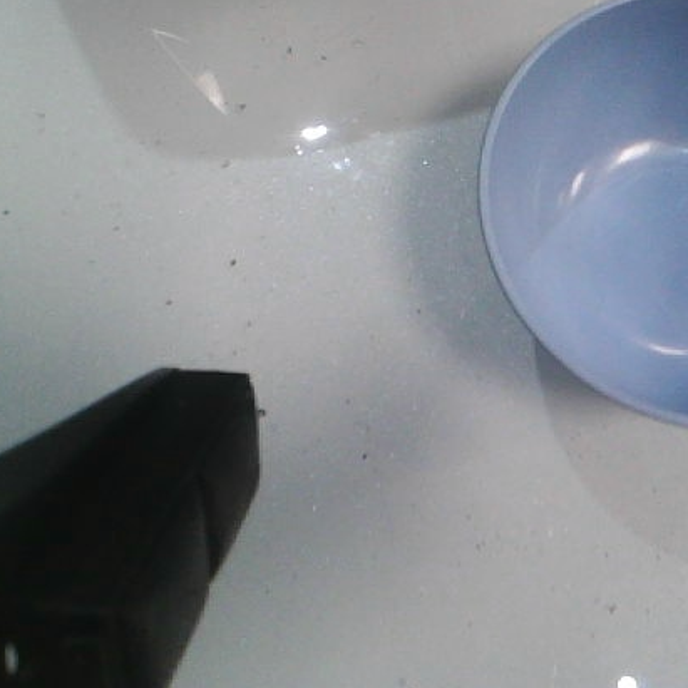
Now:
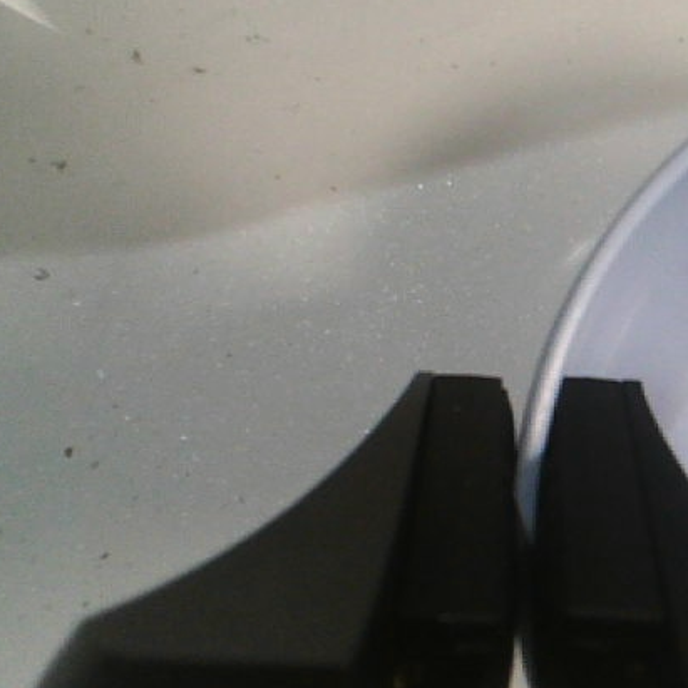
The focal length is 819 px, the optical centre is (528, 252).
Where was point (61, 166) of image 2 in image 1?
[243, 108]
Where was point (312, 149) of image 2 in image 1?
[385, 99]
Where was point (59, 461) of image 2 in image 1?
[231, 266]
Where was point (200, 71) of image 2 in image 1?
[324, 59]
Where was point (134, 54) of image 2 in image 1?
[287, 50]
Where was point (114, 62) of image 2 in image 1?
[276, 55]
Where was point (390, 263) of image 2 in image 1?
[429, 160]
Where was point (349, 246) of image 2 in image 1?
[405, 151]
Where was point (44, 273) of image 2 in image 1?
[229, 164]
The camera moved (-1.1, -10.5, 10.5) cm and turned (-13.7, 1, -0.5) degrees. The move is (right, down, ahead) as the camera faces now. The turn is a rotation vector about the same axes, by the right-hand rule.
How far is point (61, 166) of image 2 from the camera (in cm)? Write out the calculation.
Same point in image 1: (243, 108)
Lens distortion: small
Corrected for the turn = (243, 108) rotated by (13.7, -1, 0.5) degrees = (207, -112)
Disparity in y = -112 - 166 = -278 px
Pixels from centre = -112 - 252 = -364 px
Depth = (focal length · move down - pixels from centre · move ahead) / disparity = (819 · (-10.5) - (-364) · 10.5) / (-278) = (-8599.5 - (-3822)) / (-278) = -4777.5 / (-278) = 17.2 cm
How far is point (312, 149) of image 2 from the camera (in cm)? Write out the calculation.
Same point in image 1: (385, 99)
Lens distortion: small
Corrected for the turn = (385, 99) rotated by (13.7, -1, 0.5) degrees = (361, -120)
Disparity in y = -120 - 149 = -269 px
Pixels from centre = -120 - 252 = -372 px
Depth = (focal length · move down - pixels from centre · move ahead) / disparity = (819 · (-10.5) - (-372) · 10.5) / (-269) = (-8599.5 - (-3906)) / (-269) = -4693.5 / (-269) = 17.4 cm
